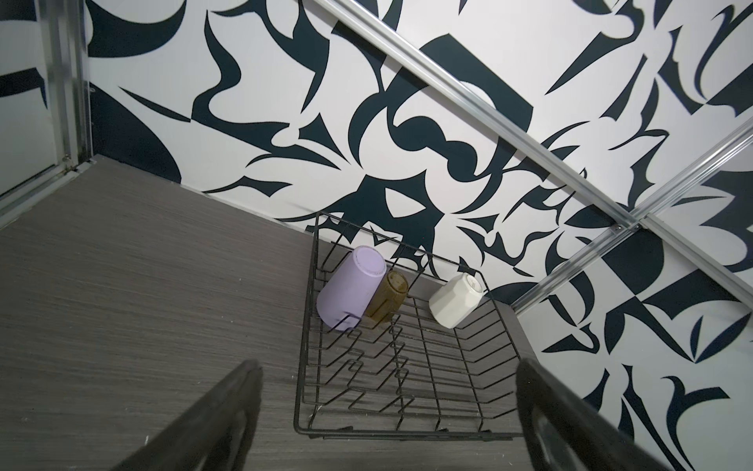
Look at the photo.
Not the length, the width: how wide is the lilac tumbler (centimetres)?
7.3 centimetres.

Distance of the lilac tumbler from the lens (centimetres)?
41.7 centimetres.

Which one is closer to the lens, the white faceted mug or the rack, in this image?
The rack.

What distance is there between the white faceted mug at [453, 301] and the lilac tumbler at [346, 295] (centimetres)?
27.7 centimetres.

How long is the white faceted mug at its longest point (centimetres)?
12.7 centimetres.

